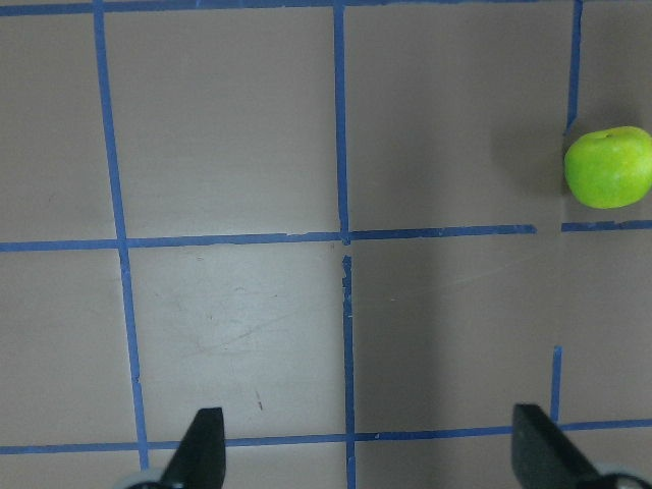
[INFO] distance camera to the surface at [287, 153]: 0.50 m.
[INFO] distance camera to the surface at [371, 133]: 0.50 m.
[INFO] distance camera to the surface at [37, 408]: 0.54 m.
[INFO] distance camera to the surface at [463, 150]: 0.50 m.
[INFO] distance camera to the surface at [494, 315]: 0.53 m.
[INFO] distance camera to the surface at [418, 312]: 0.53 m.
